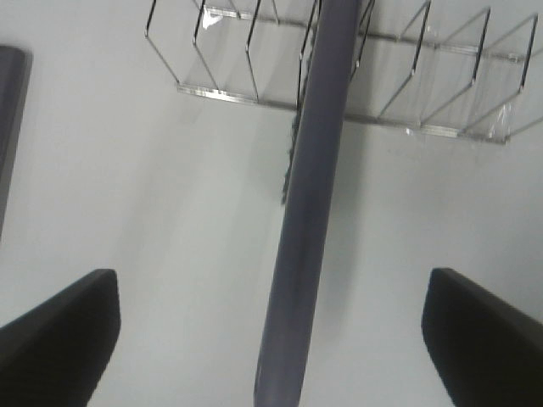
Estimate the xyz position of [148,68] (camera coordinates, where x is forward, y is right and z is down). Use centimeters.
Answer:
(40.5, -11.7, -11.4)

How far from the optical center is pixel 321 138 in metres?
0.263

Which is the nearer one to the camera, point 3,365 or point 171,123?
point 3,365

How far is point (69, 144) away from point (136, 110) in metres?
0.070

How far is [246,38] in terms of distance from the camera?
0.402 meters

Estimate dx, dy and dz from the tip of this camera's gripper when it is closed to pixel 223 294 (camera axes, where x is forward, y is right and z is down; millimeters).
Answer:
(265, -44, 65)

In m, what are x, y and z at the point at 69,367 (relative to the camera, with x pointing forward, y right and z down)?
(0.093, -0.044, 0.039)

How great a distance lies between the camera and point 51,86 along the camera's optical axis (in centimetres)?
40.8

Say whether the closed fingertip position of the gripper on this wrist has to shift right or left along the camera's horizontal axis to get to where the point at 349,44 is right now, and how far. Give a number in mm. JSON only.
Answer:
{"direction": "right", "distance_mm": 53}

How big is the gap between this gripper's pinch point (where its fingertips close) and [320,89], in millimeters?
187

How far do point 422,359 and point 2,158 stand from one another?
42.4cm

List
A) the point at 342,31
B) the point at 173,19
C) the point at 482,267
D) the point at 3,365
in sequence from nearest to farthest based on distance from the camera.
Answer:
the point at 3,365 < the point at 342,31 < the point at 482,267 < the point at 173,19

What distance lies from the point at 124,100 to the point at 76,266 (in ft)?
0.528

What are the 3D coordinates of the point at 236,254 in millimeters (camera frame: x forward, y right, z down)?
(387, -33, 61)

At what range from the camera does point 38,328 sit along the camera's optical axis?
84mm

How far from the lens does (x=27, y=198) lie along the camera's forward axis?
1.320ft

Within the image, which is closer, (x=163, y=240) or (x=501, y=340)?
(x=501, y=340)

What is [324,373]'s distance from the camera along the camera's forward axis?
0.375m

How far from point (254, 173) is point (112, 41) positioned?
0.612 feet

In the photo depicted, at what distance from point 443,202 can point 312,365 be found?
0.185m

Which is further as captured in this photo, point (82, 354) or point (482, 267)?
point (482, 267)

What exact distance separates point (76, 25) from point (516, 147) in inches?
16.63

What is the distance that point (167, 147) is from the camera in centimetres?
39.8

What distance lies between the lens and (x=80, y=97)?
40.6 cm

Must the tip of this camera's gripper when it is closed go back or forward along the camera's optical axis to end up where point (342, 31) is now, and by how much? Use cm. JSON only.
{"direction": "forward", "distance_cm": 17.2}

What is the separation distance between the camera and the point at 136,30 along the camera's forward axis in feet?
1.339

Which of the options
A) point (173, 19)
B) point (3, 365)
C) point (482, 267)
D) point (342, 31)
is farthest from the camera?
point (173, 19)
